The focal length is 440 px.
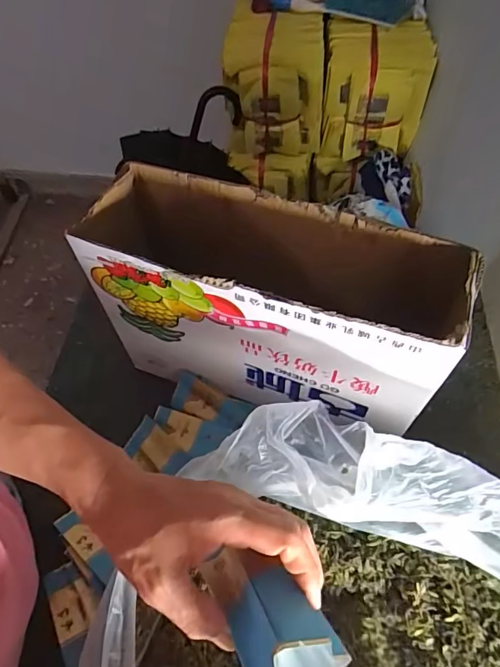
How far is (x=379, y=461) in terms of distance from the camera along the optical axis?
0.313m

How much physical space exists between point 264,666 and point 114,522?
11.3 cm

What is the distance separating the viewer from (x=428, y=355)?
33.8cm

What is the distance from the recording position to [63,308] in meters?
1.643

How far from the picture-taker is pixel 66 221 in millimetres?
1904

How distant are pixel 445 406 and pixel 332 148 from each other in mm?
867

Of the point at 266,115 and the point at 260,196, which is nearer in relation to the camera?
the point at 260,196

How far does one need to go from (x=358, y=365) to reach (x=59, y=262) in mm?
1635

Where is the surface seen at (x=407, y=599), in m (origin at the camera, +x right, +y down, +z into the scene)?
(0.114, 0.192, 0.319)

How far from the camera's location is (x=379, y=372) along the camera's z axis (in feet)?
1.259

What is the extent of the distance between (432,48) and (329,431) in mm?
993

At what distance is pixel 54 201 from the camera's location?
202.4 centimetres

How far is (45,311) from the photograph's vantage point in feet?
5.359

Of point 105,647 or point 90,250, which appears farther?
point 90,250

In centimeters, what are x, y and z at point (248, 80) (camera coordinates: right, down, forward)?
(-0.4, -59.6, 104.4)

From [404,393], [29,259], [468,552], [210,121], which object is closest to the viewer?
[468,552]

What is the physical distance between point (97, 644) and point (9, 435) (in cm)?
15.5

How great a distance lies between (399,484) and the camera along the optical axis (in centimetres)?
31.3

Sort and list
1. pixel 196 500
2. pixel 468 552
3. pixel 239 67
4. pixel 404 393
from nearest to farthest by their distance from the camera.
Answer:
pixel 196 500
pixel 468 552
pixel 404 393
pixel 239 67

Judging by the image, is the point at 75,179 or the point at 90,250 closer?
the point at 90,250

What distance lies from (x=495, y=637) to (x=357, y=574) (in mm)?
105

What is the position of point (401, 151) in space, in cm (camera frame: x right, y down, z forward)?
(41.1, -49.3, 120.1)

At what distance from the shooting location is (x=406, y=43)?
1.003 metres
